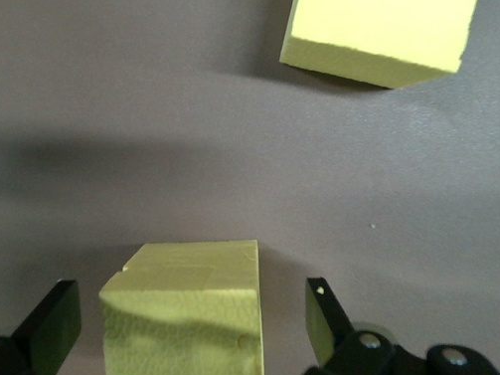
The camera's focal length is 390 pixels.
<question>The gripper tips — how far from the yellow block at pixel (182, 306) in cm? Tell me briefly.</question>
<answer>3 centimeters from the fingertips.</answer>
